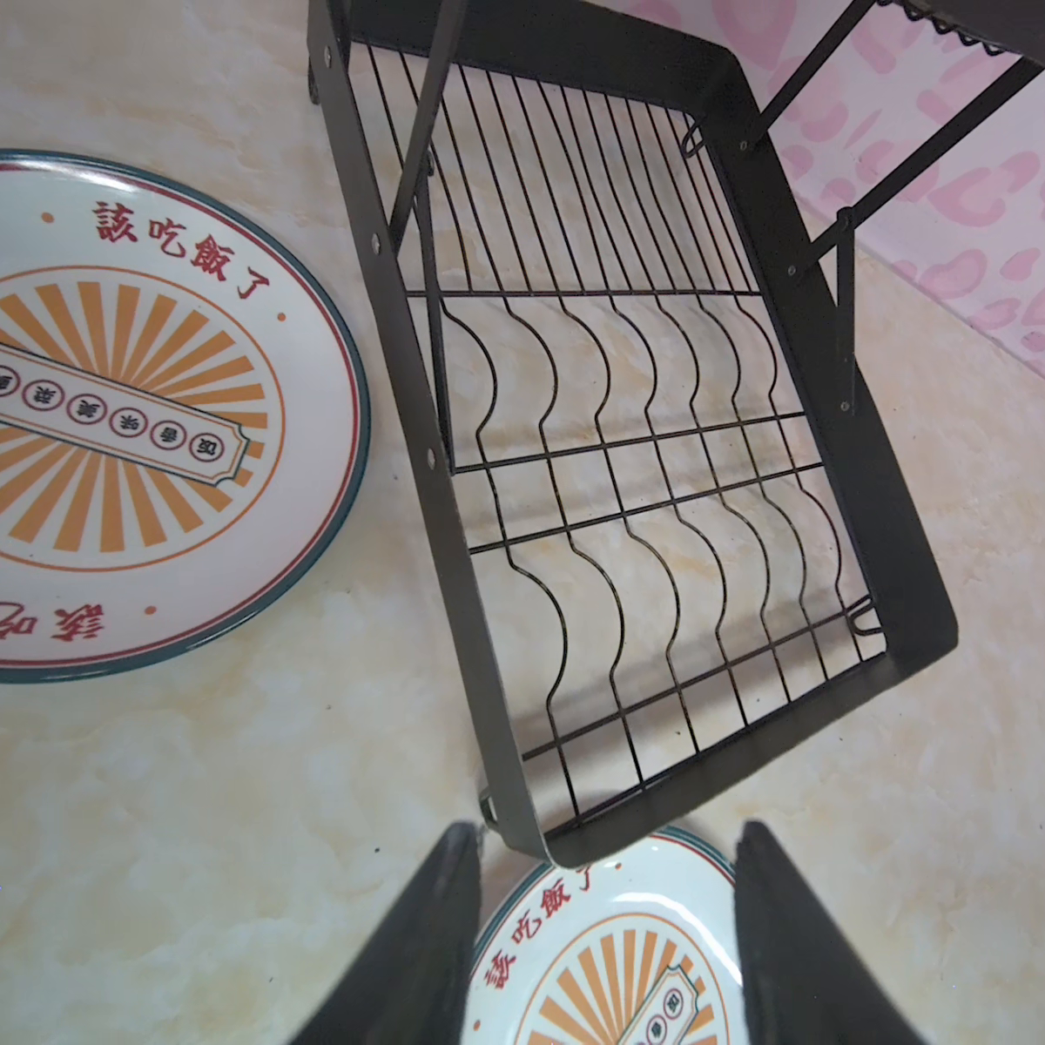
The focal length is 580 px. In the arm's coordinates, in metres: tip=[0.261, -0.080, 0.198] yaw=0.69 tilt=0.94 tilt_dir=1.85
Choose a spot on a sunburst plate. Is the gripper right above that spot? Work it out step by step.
Sunburst plate: at (604, 960)
Going straight down, the gripper lands at: (395, 796)
Offset right in the image ≈ 0.102 m
Offset up in the image ≈ -0.068 m
Image right, in the arm's axes = (cos(yaw), sin(yaw)) = (cos(0.69), sin(0.69)) = (0.771, 0.637)
Image up, in the arm's axes = (-sin(yaw), cos(yaw)) = (-0.637, 0.771)
Move = offset right * image right + offset up * image up = 0.102 * (0.771, 0.637) + (-0.068) * (-0.637, 0.771) = (0.122, 0.013) m
New position = tip + move = (0.261, -0.080) + (0.122, 0.013) = (0.383, -0.067) m
Distance to move = sqrt(0.122^2 + 0.013^2) = 0.123 m
Lined up (within 0.02 m)? 0.123 >= 0.02, so no
